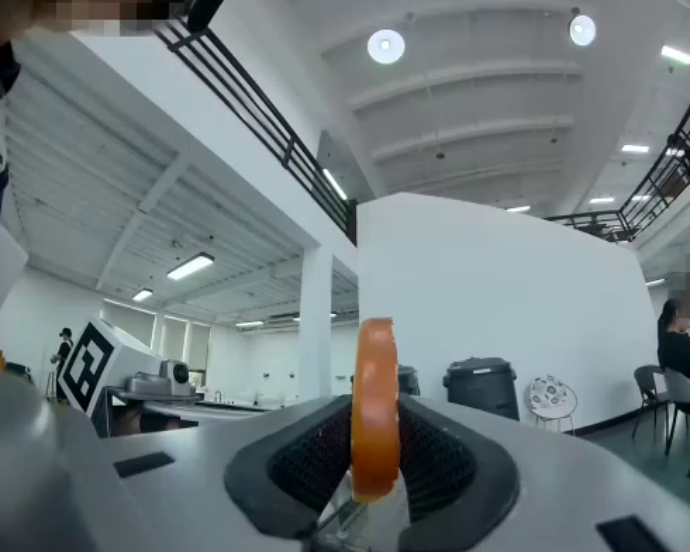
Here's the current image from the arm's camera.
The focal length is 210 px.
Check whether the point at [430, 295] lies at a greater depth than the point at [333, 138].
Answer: No
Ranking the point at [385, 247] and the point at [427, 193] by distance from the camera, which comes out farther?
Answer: The point at [427, 193]
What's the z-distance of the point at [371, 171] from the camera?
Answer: 512 centimeters
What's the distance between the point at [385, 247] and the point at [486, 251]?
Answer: 139 centimeters
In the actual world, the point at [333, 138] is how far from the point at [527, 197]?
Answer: 683 centimeters
